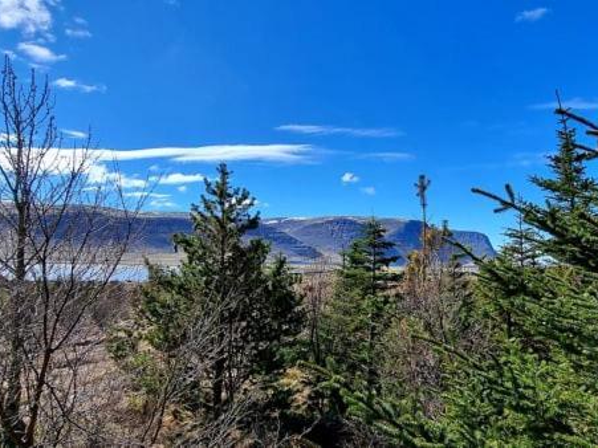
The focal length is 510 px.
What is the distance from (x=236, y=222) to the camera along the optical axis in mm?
15427

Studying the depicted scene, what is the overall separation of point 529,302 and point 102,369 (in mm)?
9956

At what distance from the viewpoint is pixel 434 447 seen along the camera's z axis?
3.03m

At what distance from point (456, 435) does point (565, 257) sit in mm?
1427

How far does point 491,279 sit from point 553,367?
80cm

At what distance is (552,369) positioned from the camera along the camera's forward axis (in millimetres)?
3290

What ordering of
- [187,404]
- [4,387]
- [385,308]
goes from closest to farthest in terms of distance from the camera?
[4,387]
[187,404]
[385,308]

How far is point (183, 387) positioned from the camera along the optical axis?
10457 mm

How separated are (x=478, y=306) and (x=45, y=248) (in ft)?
35.7

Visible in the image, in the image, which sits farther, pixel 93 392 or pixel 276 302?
pixel 276 302

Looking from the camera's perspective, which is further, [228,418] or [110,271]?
[228,418]

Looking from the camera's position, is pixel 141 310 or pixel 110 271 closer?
pixel 110 271

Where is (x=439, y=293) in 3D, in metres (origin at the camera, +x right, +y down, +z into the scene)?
(4.80, 2.37, 16.91)

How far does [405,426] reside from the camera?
134 inches

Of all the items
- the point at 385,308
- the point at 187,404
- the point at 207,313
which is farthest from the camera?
the point at 385,308

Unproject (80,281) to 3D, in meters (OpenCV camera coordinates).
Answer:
(-3.06, 0.81, 7.45)

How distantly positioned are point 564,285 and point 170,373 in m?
8.20

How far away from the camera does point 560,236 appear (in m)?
3.06

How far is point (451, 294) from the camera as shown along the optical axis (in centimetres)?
1766

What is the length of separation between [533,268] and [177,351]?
7.87 meters

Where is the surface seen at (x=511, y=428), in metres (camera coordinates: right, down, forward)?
(1.48, 1.43, 3.42)

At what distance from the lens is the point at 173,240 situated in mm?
15705

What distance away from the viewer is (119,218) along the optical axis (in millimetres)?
8051
